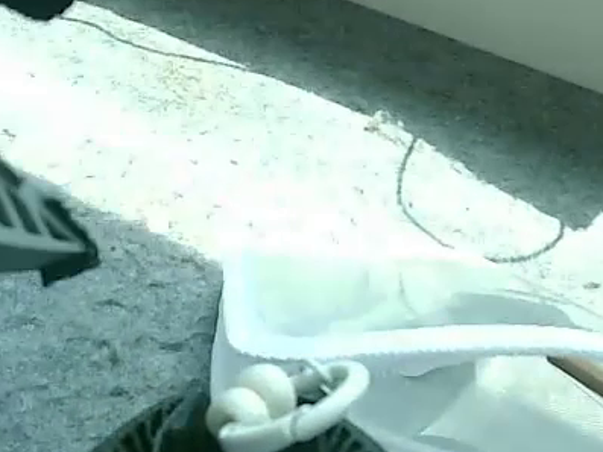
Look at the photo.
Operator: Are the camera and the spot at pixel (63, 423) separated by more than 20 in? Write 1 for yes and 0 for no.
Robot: 0
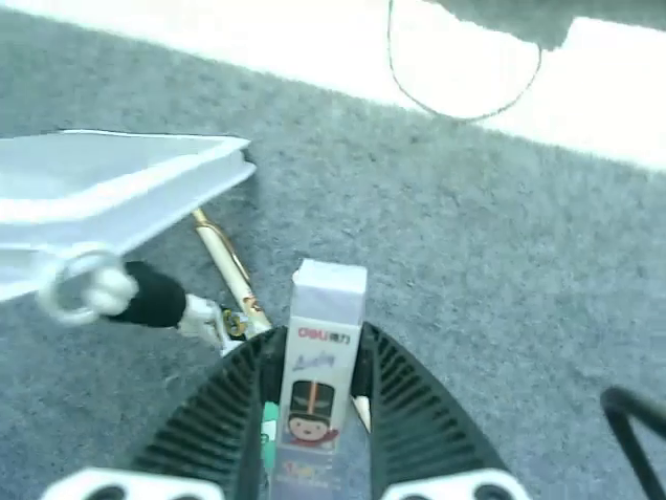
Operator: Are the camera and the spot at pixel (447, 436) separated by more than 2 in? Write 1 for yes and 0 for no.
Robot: 1
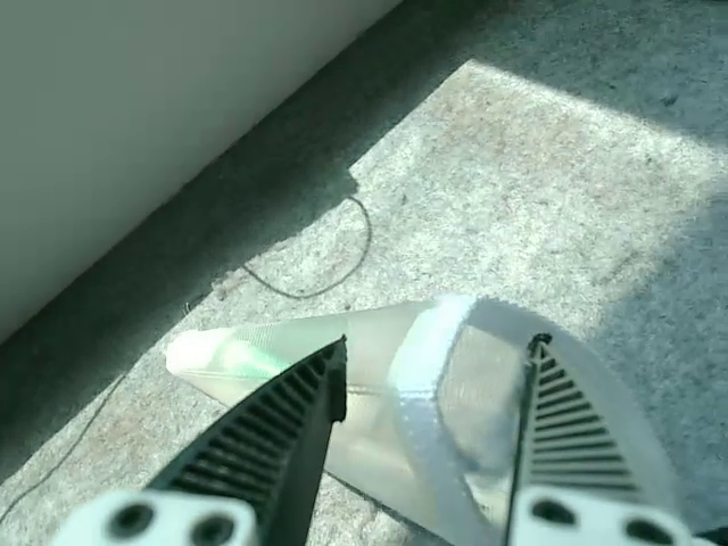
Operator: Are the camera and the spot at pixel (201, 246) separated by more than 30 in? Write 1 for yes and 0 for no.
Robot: 0
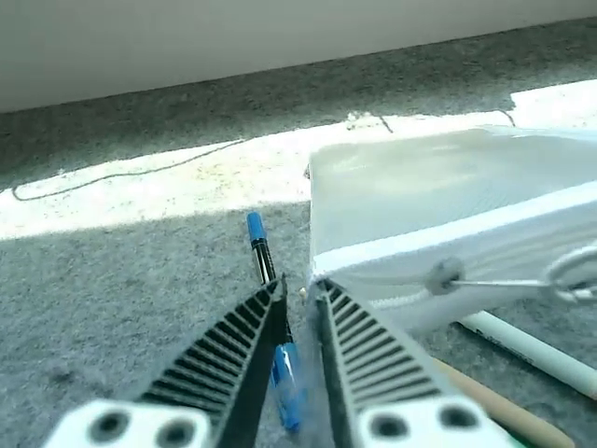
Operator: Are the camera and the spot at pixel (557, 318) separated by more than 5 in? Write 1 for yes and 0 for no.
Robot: 1
